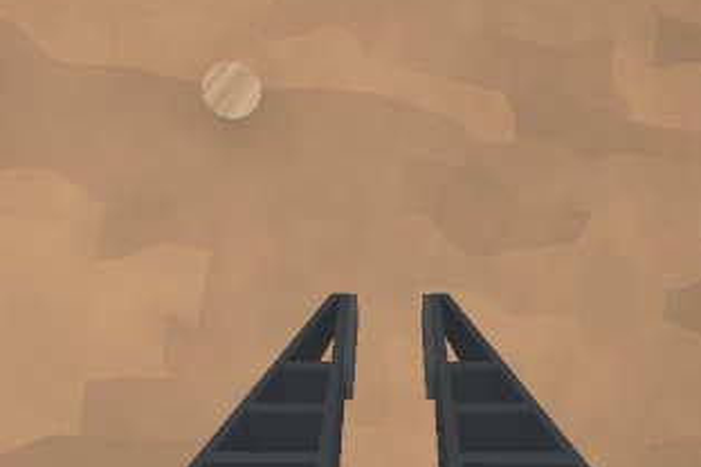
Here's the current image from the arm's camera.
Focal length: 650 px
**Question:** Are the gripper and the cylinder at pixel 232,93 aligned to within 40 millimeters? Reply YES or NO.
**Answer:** NO

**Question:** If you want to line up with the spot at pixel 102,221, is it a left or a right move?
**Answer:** left

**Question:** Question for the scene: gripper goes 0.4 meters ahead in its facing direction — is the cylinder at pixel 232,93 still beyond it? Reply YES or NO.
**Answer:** NO

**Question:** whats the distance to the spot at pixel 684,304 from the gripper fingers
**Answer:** 35.1 centimeters

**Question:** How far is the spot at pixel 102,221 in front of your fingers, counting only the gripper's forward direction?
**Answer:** 19.5 centimeters

